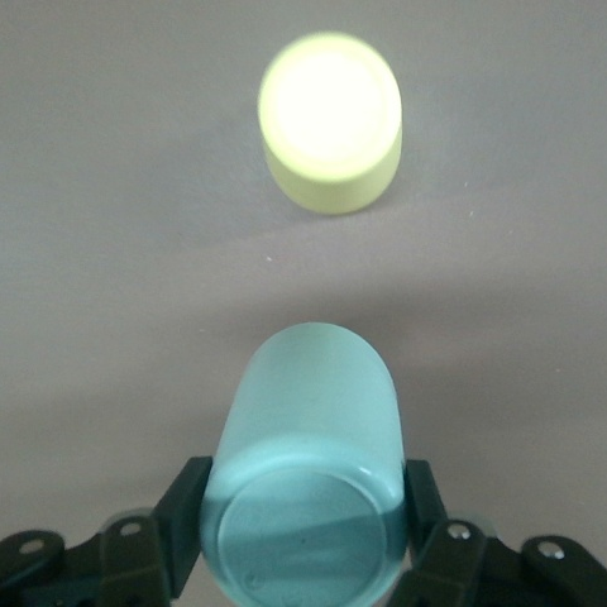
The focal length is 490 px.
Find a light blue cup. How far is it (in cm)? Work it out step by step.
Position in the image: (304, 527)
Endpoints: (214, 464), (402, 464)
Size in pixels = 402 - 214 = 188 px
Actual size ≈ 5.1 cm
Distance from the camera = focal length · actual size / size in pixels = 490 · 5.1 / 188 = 13.3 cm
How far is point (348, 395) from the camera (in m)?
0.153
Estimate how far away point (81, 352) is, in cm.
29.1
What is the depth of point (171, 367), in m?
0.292
